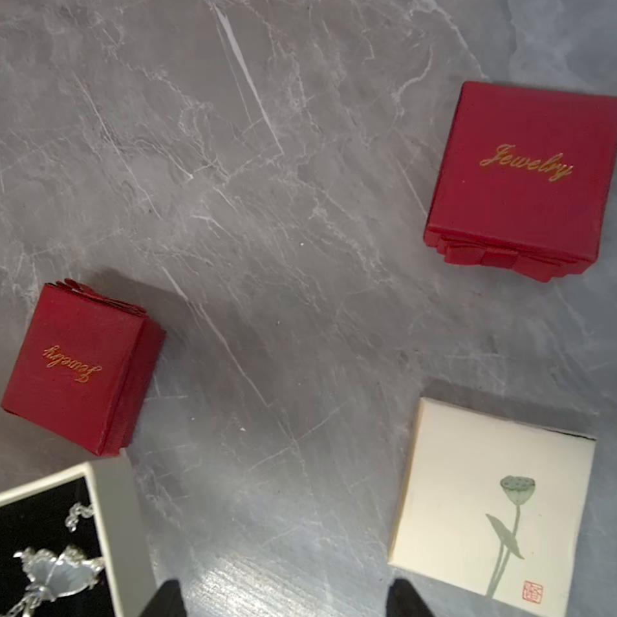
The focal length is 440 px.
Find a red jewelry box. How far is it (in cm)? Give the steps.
Location: (85, 363)
Edges: (22, 344), (146, 389)
Apparent size = sqrt((146 - 22)^2 + (389 - 344)^2) = 132 px
True size ≈ 8.8 cm
Depth = focal length * true size / apparent size = 440 * 8.8 / 132 = 29.3 cm
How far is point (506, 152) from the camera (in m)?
0.237
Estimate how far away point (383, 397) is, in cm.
27.0
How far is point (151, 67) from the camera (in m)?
0.343
